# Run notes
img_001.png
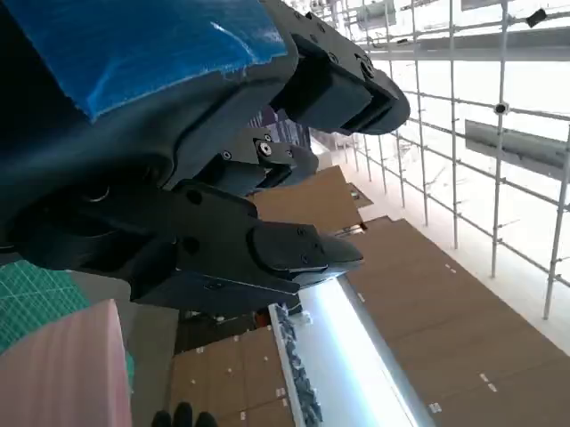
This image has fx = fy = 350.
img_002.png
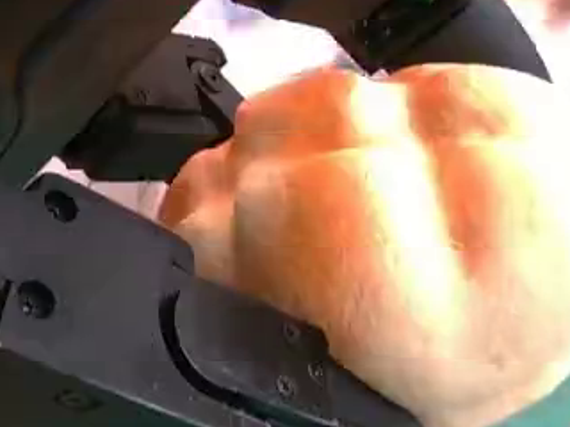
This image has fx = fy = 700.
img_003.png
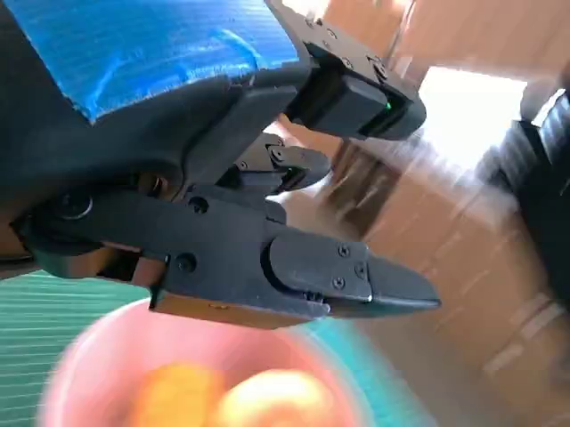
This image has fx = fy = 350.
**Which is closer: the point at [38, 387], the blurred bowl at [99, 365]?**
The blurred bowl at [99, 365]

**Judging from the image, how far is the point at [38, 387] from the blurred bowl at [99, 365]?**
About 0.09 m

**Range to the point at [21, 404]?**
About 0.25 m

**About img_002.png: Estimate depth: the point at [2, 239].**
About 0.07 m

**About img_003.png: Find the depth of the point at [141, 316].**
About 0.26 m

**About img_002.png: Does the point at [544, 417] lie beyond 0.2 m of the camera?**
Yes

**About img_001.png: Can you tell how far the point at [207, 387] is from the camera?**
About 2.24 m

